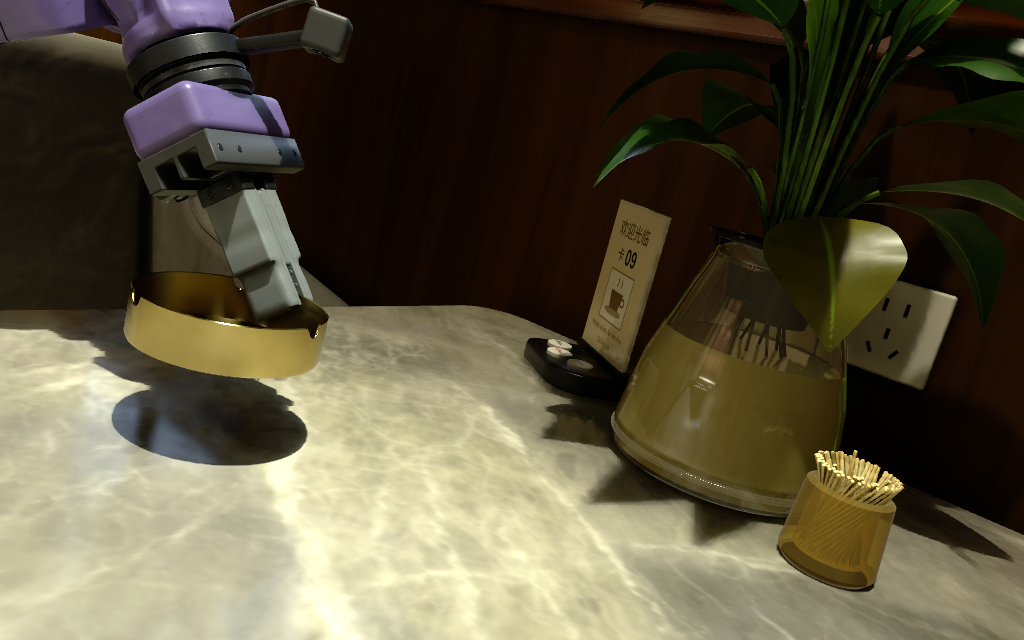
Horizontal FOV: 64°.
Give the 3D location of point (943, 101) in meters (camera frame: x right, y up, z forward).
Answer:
(0.372, 0.189, 0.707)

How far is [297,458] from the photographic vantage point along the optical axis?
461 mm

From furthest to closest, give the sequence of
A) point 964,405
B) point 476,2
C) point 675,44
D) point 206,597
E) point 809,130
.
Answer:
point 476,2 > point 675,44 > point 964,405 > point 809,130 > point 206,597

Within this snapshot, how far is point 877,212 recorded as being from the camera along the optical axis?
742 mm

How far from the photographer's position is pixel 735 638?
1.290ft

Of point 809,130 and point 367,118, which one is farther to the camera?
point 367,118

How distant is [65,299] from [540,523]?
104.5 centimetres

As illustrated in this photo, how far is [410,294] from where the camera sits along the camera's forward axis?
3.646ft

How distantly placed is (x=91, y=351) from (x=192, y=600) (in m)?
0.277

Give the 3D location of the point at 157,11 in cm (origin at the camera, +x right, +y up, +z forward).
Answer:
(-19.8, 17.2, 45.7)

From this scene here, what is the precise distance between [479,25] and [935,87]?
0.542 m

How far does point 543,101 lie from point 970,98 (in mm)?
468

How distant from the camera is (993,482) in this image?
0.690 m

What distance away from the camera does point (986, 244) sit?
1.925 ft

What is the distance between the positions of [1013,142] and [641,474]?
0.425 meters

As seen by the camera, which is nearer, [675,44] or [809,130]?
[809,130]

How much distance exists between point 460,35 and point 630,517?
744 millimetres

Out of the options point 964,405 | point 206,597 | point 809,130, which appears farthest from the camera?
point 964,405

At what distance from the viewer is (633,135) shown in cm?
57.9

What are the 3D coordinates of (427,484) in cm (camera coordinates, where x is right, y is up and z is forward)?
(-4.9, -9.4, 47.0)

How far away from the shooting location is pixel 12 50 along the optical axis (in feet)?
3.733

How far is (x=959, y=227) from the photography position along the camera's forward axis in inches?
23.19

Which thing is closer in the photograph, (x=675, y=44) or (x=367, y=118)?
(x=675, y=44)
